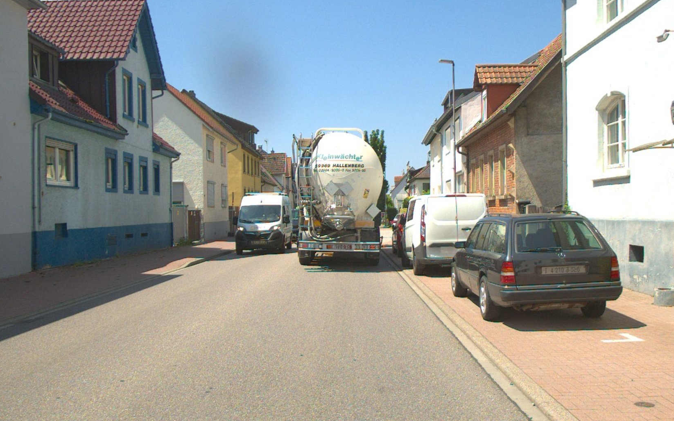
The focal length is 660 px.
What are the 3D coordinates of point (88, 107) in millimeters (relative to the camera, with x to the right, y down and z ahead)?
(-8856, -3504, 24003)

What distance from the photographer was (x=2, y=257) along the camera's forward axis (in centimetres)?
1648

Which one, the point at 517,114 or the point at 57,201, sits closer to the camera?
the point at 57,201

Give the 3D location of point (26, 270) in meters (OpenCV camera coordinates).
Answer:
(-8.17, 1.51, 17.74)

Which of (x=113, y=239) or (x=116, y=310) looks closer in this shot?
(x=116, y=310)

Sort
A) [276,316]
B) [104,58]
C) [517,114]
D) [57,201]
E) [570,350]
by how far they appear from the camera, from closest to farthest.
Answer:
[570,350], [276,316], [57,201], [517,114], [104,58]

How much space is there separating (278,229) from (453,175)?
11154mm

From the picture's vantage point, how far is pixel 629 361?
21.7ft

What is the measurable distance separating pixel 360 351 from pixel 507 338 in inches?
75.9

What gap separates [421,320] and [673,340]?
137 inches

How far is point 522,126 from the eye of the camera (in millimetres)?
20967

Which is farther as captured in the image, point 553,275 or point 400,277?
point 400,277

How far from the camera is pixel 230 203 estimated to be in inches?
2125

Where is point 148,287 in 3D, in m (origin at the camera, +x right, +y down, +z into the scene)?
(-4.31, 1.69, 15.30)

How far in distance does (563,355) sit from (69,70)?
22.4 meters

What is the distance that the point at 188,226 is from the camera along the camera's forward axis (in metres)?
36.2

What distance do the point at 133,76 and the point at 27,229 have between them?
10.6 m

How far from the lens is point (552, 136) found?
20.9 m

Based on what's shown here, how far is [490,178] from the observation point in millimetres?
25670

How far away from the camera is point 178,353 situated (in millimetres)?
7432

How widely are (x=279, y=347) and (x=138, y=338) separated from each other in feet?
6.29

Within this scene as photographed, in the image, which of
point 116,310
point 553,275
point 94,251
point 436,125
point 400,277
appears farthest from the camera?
point 436,125

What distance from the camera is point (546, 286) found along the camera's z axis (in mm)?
8505
